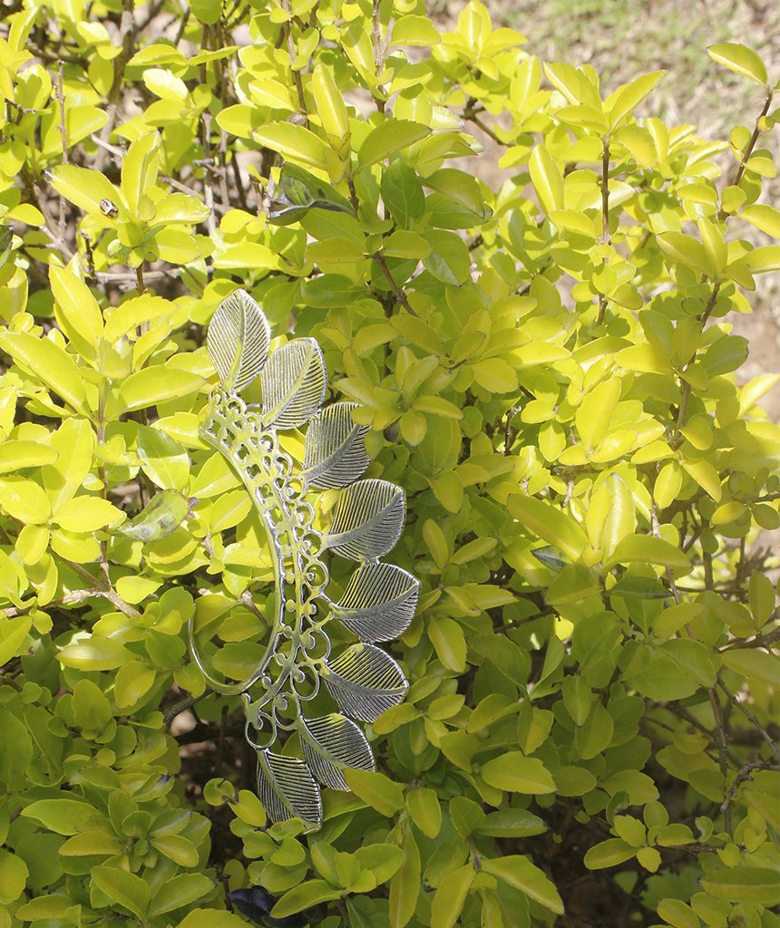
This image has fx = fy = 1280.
Prompt: What's the z-distance of the thin twig at [603, 222] from the camera?
[A] 569 millimeters
[B] 317 millimeters
Response: B

Prompt: Is the spot at pixel [112, 398] nearer than 100 millimeters to the camera or not?
[A] No
[B] Yes
Response: A

Prompt: Tell me how far it is between the thin twig at [603, 222] and the green leaf at [152, 389].
[A] 119 millimeters
[B] 198 millimeters
Response: A

Prompt: Length of the straight line joining the metal leaf ornament at [308, 565] and the yellow-green leaf at [739, 61]?
[A] 153 millimeters
[B] 91 millimeters
Response: A

Prompt: does the yellow-green leaf at [739, 61] sit further than 200 millimeters away from the lens
[A] Yes
[B] No
Response: A

Prompt: If I'm looking through this camera, how far away is the green leaf at [152, 389]?
[A] 132 millimeters
[B] 603 millimeters
[C] 1285 millimeters
[D] 282 millimeters
Response: D

Prompt: Camera-to-feather-shaped metal leaf at [238, 341] range?
[A] 295 millimeters
[B] 164 millimeters
Response: A

Prompt: Tell me how far into the scene the metal leaf ornament sits, measured from the camera.
[A] 37 millimeters
[B] 72 millimeters
[C] 141 millimeters
[D] 277 millimeters
Response: D

